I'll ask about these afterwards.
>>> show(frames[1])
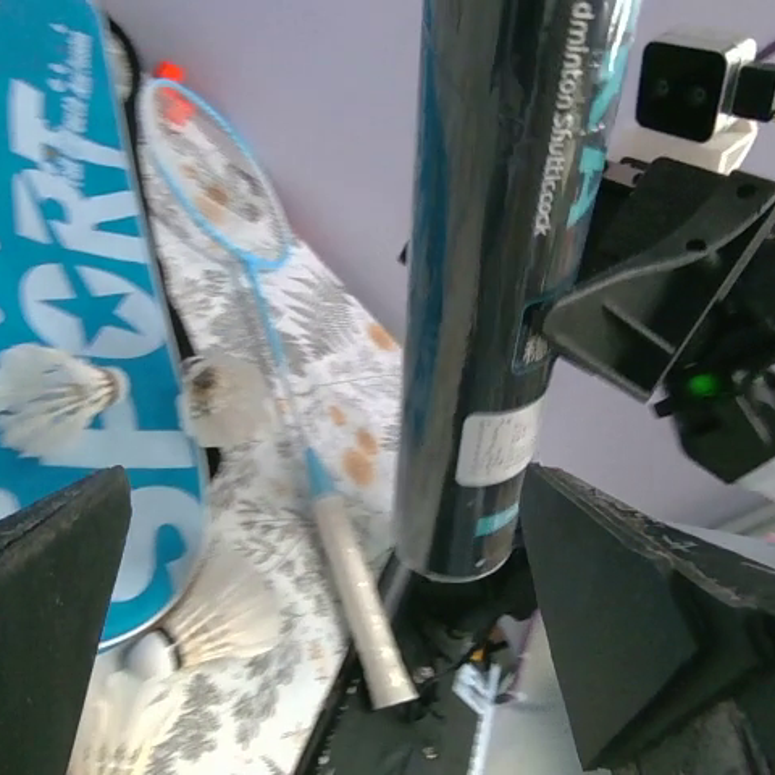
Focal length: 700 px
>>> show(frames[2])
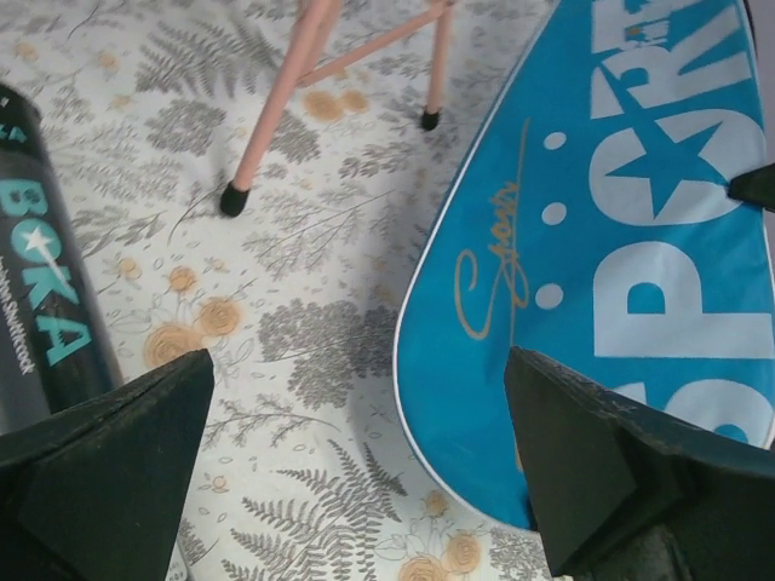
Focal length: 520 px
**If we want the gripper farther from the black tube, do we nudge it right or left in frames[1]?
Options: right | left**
left

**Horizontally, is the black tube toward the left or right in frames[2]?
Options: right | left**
left

